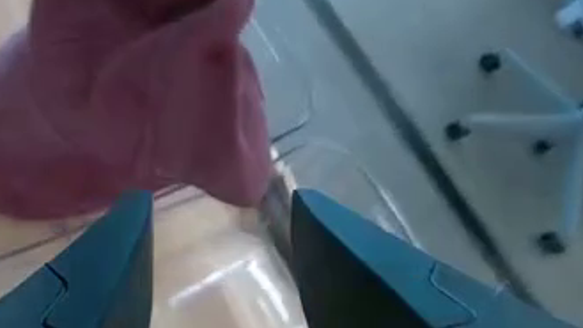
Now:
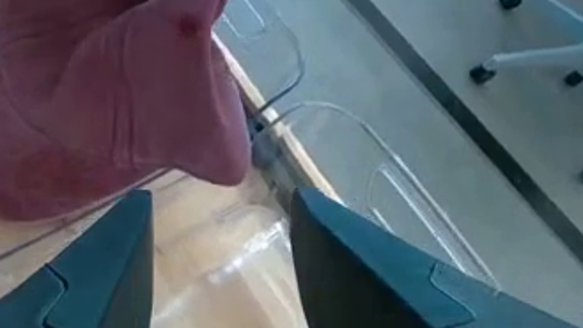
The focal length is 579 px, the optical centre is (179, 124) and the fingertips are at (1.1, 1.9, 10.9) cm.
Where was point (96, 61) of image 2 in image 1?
[128, 71]
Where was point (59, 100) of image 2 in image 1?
[86, 106]
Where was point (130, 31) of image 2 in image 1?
[161, 45]
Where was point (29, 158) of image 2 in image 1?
[48, 161]
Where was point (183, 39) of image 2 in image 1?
[212, 60]
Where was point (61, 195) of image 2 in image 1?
[77, 200]
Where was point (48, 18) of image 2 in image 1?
[82, 25]
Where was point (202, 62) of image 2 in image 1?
[230, 84]
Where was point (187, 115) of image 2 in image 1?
[211, 135]
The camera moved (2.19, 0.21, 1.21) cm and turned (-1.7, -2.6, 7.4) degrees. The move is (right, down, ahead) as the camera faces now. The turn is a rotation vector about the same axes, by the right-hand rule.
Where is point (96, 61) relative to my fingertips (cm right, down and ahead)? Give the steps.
In image 1: (128, 71)
Lens distortion: small
Corrected for the turn = (128, 71) rotated by (1.7, 2.6, -7.4) degrees = (147, 59)
Parallax in x = 147 - 96 = 51 px
Pixels from centre = 147 - 179 = -32 px
Depth = (focal length * move right - pixels from centre * move ahead) / parallax = (579 * 2.19 - (-32) * 1.21) / 51 = (1268.01 - (-38.72)) / 51 = 1306.73 / 51 = 25.6 cm
Right of the camera = (x - centre x) * depth / focal length = (96 - 179) * 25.6 / 579 = -3.7 cm
Down from the camera = (y - centre y) * depth / focal length = (61 - 124) * 25.6 / 579 = -2.8 cm
From the fingertips = (right, down, depth) - fingertips = (-3.7, -2.8, 25.6) - (1.1, 1.9, 10.9) = (-4.8, -4.7, 14.7) cm
Between the fingers? no
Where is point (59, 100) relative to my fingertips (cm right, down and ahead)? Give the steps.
In image 1: (86, 106)
Lens distortion: small
Corrected for the turn = (86, 106) rotated by (1.7, 2.6, -7.4) degrees = (110, 99)
Parallax in x = 110 - 59 = 51 px
Pixels from centre = 110 - 179 = -69 px
Depth = (focal length * move right - pixels from centre * move ahead) / parallax = (579 * 2.19 - (-69) * 1.21) / 51 = (1268.01 - (-83.49)) / 51 = 1351.5 / 51 = 26.5 cm
Right of the camera = (x - centre x) * depth / focal length = (59 - 179) * 26.5 / 579 = -5.5 cm
Down from the camera = (y - centre y) * depth / focal length = (100 - 124) * 26.5 / 579 = -1.1 cm
From the fingertips = (right, down, depth) - fingertips = (-5.5, -1.1, 26.5) - (1.1, 1.9, 10.9) = (-6.6, -3.0, 15.6) cm
Between the fingers? no
